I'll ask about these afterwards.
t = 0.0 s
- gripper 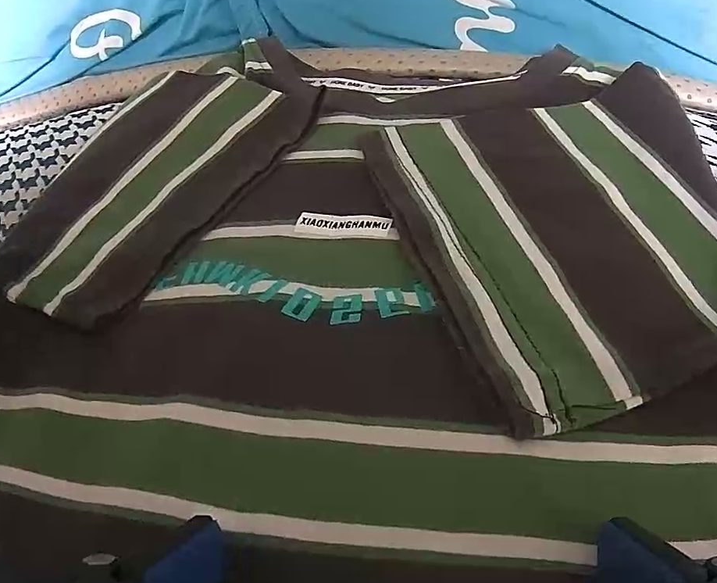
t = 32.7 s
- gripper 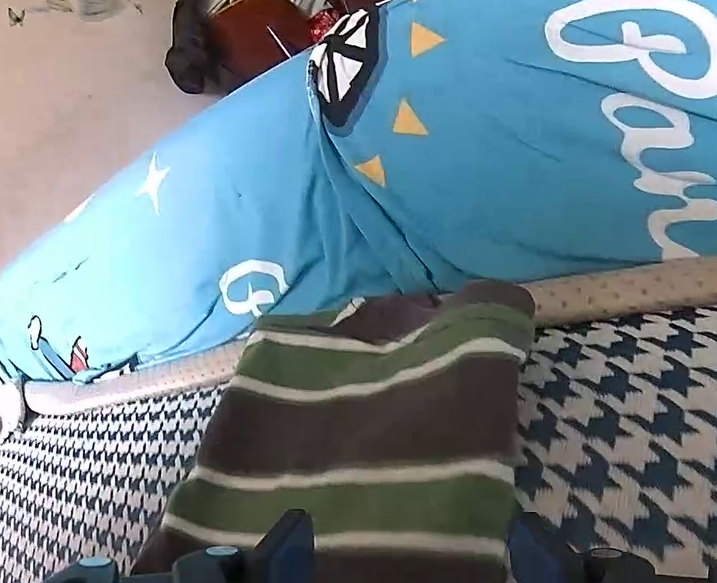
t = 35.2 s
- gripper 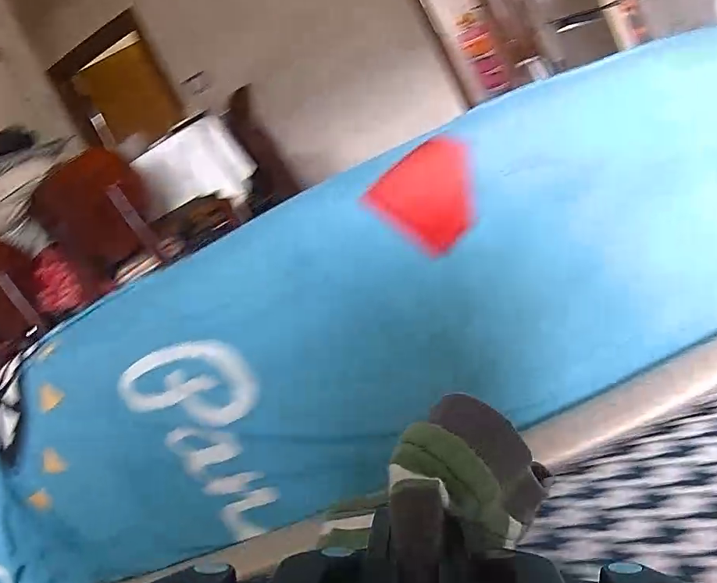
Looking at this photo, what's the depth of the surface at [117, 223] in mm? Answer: 1562 millimeters
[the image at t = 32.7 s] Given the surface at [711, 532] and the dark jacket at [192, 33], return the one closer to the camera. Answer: The surface at [711, 532]
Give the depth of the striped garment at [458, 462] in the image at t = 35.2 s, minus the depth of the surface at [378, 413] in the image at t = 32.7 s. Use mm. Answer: -121 millimeters
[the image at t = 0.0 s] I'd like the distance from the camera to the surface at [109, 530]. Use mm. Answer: 152 millimeters
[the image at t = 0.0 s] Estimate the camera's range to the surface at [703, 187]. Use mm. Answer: 216 millimeters
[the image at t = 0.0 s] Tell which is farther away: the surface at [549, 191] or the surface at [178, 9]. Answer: The surface at [178, 9]
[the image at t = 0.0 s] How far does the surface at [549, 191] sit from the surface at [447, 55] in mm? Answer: 159 millimeters
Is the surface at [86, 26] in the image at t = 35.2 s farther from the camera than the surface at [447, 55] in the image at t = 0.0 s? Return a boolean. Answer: True
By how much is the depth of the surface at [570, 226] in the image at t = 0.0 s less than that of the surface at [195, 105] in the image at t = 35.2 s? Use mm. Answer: 3733 millimeters
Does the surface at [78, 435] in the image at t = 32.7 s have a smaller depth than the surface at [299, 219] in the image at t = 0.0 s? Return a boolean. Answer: False
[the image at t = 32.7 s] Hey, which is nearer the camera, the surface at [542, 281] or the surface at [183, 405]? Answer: The surface at [542, 281]
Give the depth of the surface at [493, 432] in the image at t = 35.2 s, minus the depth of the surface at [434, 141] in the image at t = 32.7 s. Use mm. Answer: -177 millimeters
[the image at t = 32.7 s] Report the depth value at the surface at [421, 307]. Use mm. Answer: 292 millimeters
